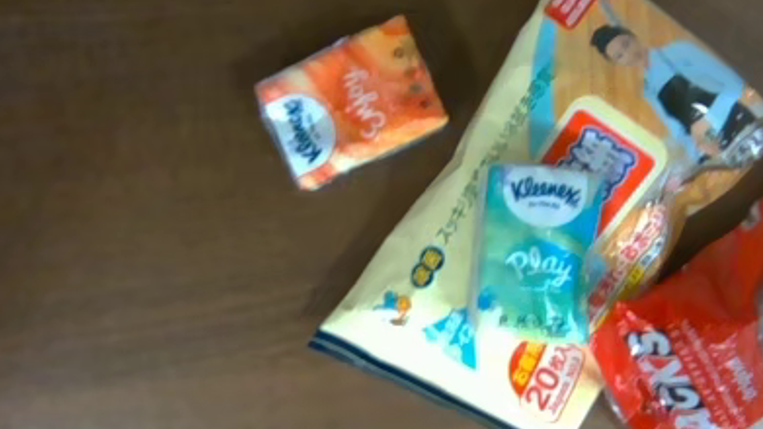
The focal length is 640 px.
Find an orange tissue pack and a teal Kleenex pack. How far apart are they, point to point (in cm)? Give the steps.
Orange tissue pack: pixel (352, 102), depth ~ 28.2 cm
Teal Kleenex pack: pixel (533, 244), depth ~ 26.6 cm
Offset in the image plane ~ 10.1 cm
Depth offset = 28.2 - 26.6 = 1.6 cm
Straight-line distance = sqrt(offset in the image plane**2 + depth offset**2) = sqrt(10.1**2 + 1.6**2) = 10.2 cm
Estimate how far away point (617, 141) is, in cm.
28.4
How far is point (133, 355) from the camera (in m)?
0.32
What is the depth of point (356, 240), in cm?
31.7
